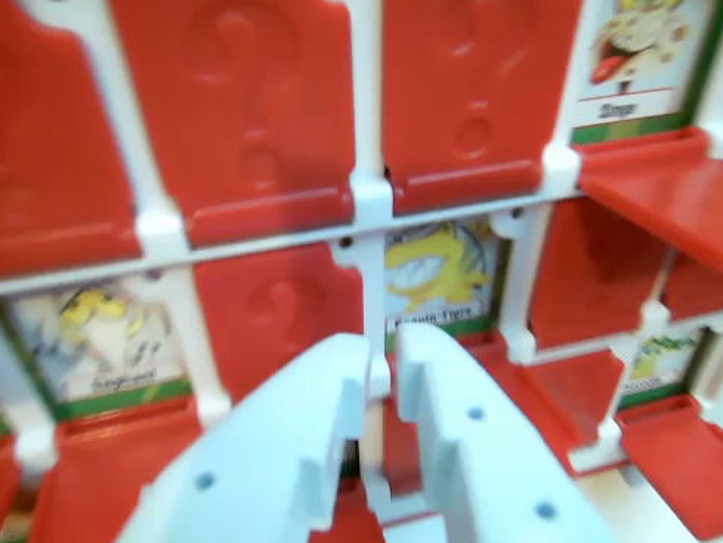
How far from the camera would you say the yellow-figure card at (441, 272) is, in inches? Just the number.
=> 4.0
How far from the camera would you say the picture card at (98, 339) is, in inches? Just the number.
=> 3.5
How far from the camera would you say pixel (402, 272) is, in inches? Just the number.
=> 3.9
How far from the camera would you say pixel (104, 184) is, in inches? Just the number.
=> 2.6
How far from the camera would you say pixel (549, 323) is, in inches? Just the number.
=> 4.2
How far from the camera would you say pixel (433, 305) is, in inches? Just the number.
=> 4.1
